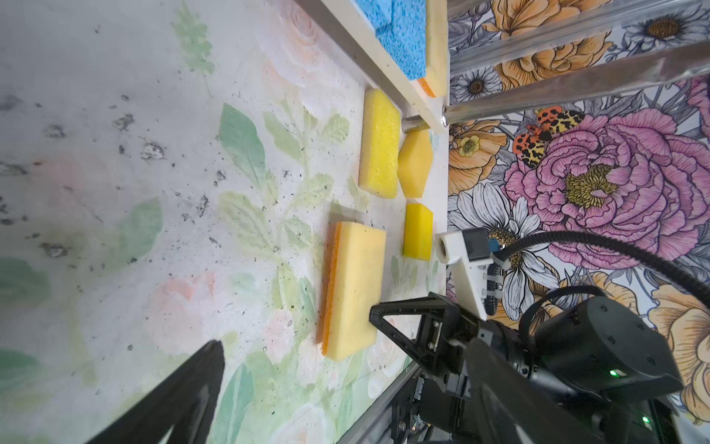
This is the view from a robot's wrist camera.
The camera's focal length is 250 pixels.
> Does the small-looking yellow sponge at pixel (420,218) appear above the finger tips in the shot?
yes
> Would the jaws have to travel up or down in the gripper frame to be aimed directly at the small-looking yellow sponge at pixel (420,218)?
down
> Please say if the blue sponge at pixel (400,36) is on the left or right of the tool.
right
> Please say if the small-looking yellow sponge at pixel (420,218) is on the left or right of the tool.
right
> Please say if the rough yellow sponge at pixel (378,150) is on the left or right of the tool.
right
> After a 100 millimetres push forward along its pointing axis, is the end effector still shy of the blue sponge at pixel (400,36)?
yes
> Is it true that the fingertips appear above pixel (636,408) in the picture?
yes
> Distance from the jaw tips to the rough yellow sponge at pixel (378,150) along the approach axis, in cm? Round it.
24 centimetres
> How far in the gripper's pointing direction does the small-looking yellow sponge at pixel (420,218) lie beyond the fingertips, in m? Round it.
0.31 metres
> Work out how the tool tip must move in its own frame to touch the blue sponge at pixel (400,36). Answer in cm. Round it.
right by 5 centimetres, up by 12 centimetres, forward by 18 centimetres
